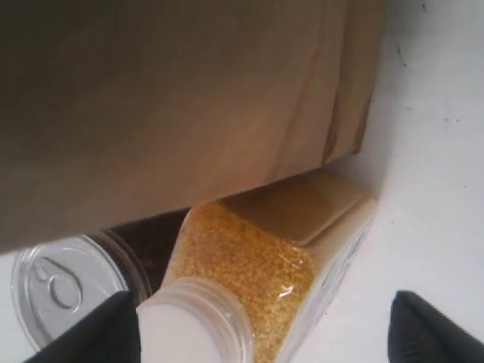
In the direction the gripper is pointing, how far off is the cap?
That'd be 1.6 cm.
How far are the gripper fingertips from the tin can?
I'd put it at 13.8 cm.
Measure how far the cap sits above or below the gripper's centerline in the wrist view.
Jog 2.1 cm down.
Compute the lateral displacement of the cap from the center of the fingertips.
Best guess: 2.4 cm left.
